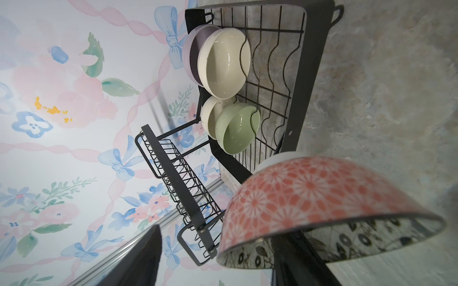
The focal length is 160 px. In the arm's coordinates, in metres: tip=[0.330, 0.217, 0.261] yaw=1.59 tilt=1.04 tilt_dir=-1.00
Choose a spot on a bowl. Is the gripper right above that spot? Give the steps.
Bowl: at (322, 193)
Spot straight below the gripper: (228, 227)
Offset right in the image: about 0.017 m
Offset up in the image: about 0.042 m
Image right, in the arm's axes = (cos(yaw), sin(yaw)) = (cos(1.59), sin(1.59)) = (-0.019, 1.000)
Image up, in the arm's axes = (-sin(yaw), cos(yaw)) = (-1.000, -0.019)
Move = offset right * image right + offset up * image up = 0.017 * (-0.019, 1.000) + 0.042 * (-1.000, -0.019) = (-0.042, 0.016) m
Goal = tip + move = (0.330, 0.217) + (-0.042, 0.016) = (0.288, 0.233) m
Distance to move = sqrt((-0.042)^2 + 0.016^2) = 0.045 m
Lined up (within 0.02 m)? 0.045 >= 0.02, so no
